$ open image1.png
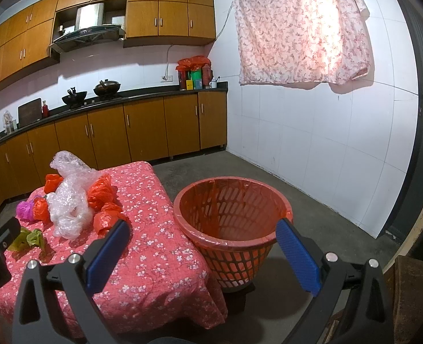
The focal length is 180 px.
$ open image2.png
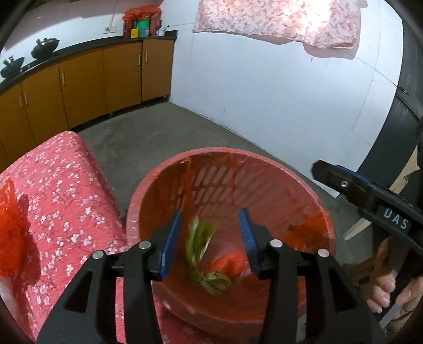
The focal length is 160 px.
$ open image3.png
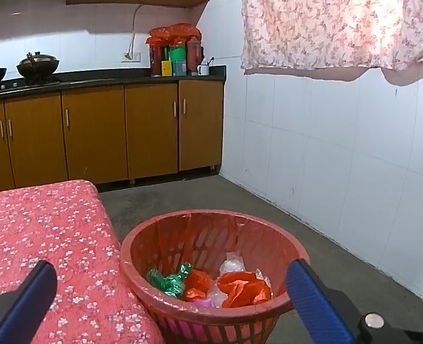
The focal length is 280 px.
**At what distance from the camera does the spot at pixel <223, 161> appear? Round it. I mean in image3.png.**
2.21 m or so.

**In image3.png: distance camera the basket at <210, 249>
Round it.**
Somewhere near 0.53 m.

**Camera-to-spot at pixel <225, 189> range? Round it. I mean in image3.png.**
Its depth is about 1.97 m.

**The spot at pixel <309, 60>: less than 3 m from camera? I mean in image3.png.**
yes

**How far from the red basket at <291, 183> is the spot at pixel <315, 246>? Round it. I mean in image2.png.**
Roughly 0.12 m.

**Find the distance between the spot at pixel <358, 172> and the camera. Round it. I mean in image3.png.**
About 1.18 m from the camera.

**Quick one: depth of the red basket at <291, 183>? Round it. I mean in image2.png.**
Roughly 0.27 m.

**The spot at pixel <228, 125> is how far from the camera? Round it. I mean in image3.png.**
Close to 2.08 m.

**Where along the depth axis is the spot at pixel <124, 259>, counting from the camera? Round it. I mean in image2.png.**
Roughly 0.06 m.

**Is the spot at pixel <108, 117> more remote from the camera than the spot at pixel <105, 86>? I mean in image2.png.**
yes

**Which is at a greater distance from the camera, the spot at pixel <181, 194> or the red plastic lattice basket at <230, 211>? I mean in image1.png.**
The red plastic lattice basket at <230, 211> is more distant.

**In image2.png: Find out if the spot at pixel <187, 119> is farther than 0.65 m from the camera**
yes

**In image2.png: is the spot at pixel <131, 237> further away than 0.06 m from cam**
yes

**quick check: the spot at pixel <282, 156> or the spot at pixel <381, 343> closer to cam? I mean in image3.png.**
Pretty sure it's the spot at pixel <381, 343>.

